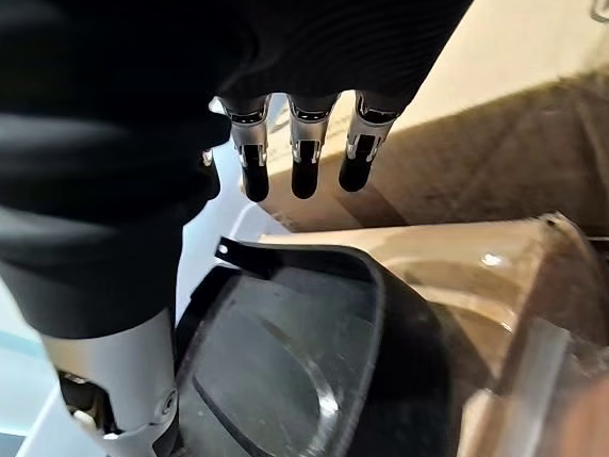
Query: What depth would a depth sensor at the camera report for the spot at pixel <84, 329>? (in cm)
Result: about 6.1 centimeters
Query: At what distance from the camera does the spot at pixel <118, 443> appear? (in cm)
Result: about 8.0 centimeters
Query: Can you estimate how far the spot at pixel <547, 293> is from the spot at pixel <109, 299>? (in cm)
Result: about 16.8 centimeters
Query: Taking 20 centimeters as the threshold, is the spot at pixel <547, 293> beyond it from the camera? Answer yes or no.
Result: no
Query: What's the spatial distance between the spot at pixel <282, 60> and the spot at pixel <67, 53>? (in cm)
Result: about 3.9 centimeters
